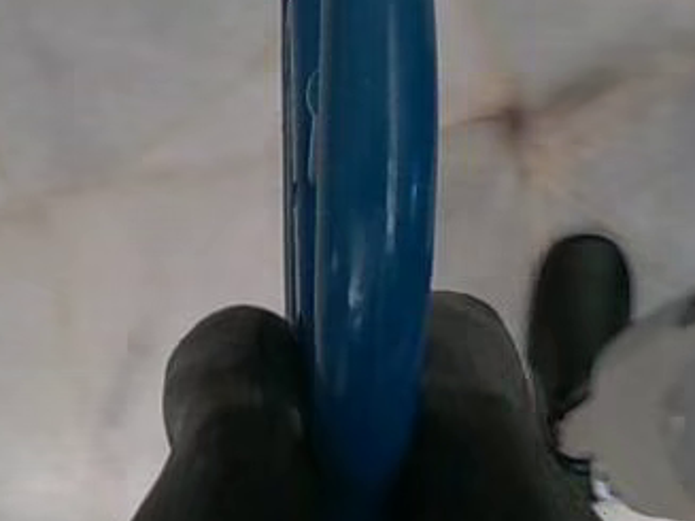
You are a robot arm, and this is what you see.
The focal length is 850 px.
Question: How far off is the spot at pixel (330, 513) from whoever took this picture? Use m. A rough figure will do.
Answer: 0.07

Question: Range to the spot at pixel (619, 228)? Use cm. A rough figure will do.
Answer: 63

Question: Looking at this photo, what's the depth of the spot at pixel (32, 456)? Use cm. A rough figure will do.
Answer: 65

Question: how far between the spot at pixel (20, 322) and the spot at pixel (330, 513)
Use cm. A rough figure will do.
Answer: 63

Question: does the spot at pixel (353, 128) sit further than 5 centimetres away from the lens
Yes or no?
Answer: yes

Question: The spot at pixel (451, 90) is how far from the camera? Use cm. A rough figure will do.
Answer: 63

